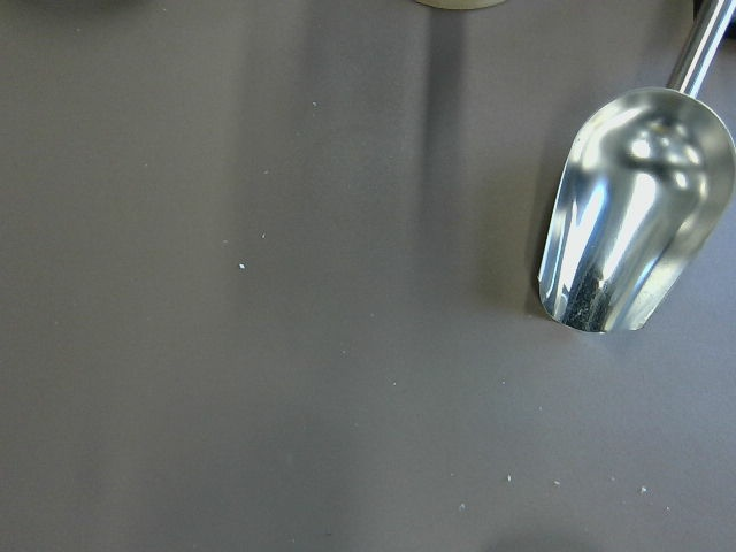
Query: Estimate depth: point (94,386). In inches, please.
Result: 12.4 in
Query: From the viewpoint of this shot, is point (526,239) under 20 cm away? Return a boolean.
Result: false
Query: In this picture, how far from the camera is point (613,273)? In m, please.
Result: 0.319 m
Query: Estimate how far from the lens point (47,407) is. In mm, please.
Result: 313 mm
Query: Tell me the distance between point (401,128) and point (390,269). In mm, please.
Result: 96 mm
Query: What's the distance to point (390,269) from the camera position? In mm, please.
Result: 336 mm
